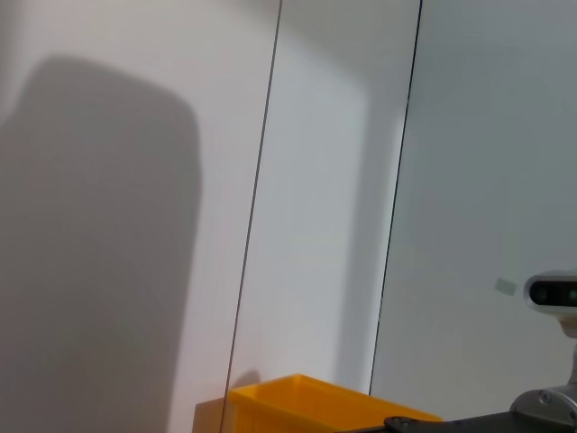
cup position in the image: no cup in this image
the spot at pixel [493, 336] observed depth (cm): 87.9
